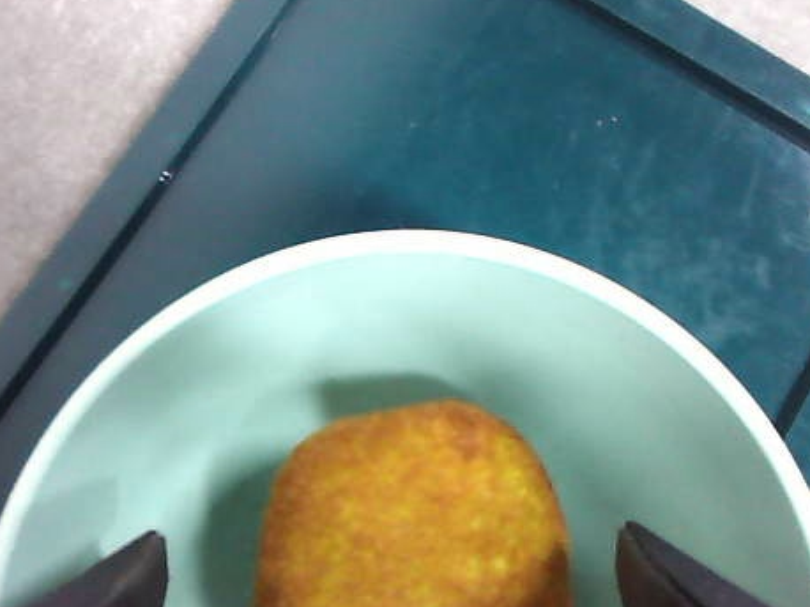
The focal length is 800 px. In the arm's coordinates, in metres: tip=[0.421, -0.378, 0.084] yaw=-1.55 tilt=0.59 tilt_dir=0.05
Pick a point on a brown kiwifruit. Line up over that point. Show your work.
Brown kiwifruit: pixel (411, 593)
Spot straight below the gripper: (402, 549)
Offset right in the image ≈ 0.001 m
Offset up in the image ≈ -0.007 m
Image right, in the arm's axes = (cos(yaw), sin(yaw)) = (cos(-1.55), sin(-1.55)) = (0.021, -1.000)
Image up, in the arm's axes = (-sin(yaw), cos(yaw)) = (1.000, 0.021)
Move = offset right × image right + offset up × image up = 0.001 × (0.021, -1.000) + (-0.007) × (1.000, 0.021) = (-0.007, -0.001) m
Goal = tip + move = (0.421, -0.378) + (-0.007, -0.001) = (0.414, -0.379) m
Distance to move = √((-0.007)² + (-0.001)²) = 0.007 m
Lined up before the move (within 0.02 m)? 0.007 < 0.02, so yes
